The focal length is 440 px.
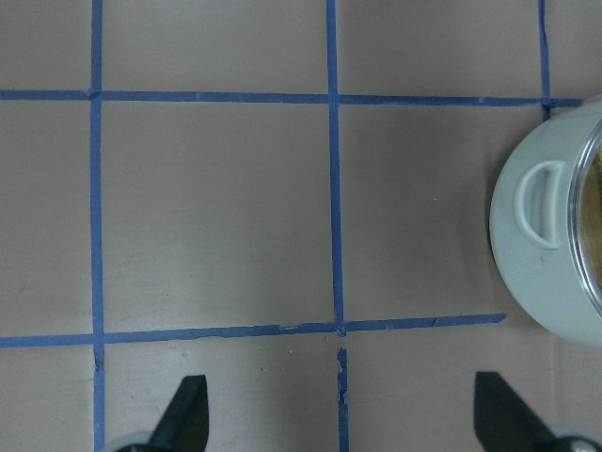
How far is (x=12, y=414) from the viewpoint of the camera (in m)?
0.411

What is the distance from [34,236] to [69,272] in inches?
1.87

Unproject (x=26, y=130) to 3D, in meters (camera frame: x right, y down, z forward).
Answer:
(-0.269, -0.095, 0.422)

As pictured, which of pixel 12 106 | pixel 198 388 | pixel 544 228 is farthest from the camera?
pixel 12 106

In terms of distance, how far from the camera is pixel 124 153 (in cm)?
43.3

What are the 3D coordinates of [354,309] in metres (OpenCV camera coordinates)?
(0.053, 0.085, 0.454)

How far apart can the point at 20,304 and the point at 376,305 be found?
13.79 inches

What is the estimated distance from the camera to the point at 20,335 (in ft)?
1.362

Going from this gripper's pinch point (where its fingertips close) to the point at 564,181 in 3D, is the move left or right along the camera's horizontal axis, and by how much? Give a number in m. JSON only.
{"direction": "right", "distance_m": 0.198}

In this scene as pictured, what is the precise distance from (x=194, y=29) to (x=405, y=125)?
0.241 metres

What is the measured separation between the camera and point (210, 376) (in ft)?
1.425

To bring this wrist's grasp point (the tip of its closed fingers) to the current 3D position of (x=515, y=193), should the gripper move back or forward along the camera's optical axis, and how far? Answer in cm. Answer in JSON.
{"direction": "forward", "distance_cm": 19.5}

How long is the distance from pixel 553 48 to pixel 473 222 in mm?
222

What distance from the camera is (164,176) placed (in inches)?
17.19

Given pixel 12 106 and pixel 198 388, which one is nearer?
pixel 198 388

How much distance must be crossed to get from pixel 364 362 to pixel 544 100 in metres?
0.353

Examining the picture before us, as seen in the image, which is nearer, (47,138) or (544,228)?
(544,228)

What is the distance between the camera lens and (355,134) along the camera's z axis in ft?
1.515

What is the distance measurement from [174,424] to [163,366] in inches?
13.43

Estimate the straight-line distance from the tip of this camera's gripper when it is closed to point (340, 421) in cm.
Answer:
32.2

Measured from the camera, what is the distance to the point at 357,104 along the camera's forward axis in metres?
0.463

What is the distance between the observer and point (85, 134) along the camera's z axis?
0.429 metres

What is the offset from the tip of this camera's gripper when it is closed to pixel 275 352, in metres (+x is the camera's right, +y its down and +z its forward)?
(-0.041, 0.069, 0.283)

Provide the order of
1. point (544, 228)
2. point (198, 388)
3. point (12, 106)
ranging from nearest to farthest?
point (198, 388), point (544, 228), point (12, 106)

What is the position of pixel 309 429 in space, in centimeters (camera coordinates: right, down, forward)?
(0.6, 20.6, 44.4)

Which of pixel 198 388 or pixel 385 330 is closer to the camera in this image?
pixel 198 388

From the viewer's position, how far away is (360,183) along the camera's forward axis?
461mm
